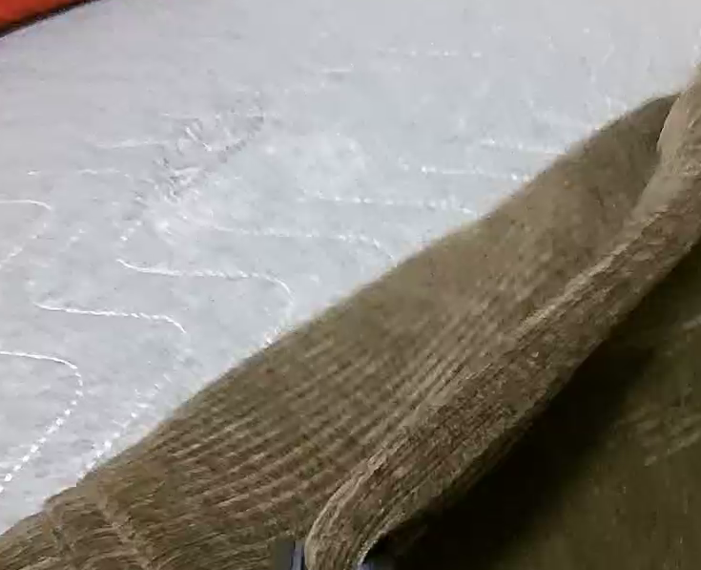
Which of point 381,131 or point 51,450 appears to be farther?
point 381,131

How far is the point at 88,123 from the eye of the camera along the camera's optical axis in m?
0.501

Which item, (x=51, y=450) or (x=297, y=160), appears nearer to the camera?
(x=51, y=450)

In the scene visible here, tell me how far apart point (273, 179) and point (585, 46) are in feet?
0.910

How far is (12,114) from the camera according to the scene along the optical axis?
1.772 feet

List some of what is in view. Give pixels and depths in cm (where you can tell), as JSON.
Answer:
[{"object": "pants", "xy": [543, 358]}, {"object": "grey quilted mattress", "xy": [66, 177], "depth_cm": 44.9}]

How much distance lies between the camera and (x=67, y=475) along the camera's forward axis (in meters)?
0.275

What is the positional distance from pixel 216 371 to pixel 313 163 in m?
0.161

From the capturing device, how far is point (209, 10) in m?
0.641

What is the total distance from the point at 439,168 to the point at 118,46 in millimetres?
363

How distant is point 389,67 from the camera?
0.505m

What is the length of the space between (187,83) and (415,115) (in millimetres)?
186

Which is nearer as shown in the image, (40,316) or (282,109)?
(40,316)

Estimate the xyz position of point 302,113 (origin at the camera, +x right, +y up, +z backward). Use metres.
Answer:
(-0.031, 0.115, -0.468)

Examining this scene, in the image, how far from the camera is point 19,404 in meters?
0.307

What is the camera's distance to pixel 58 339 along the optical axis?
33.6 cm

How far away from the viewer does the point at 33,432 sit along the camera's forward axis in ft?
0.963

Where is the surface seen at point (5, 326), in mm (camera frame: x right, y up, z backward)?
(-183, -17, -348)
